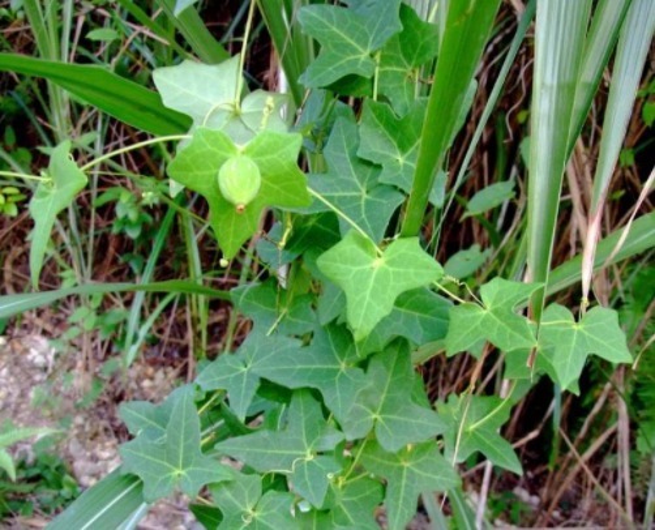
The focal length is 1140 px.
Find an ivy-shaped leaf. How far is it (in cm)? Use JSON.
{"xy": [52, 201], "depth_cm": 43.6}
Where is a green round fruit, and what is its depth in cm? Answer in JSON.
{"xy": [239, 180], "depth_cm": 41.3}
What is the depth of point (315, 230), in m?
0.500
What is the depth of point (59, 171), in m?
0.438
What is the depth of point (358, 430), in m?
0.504
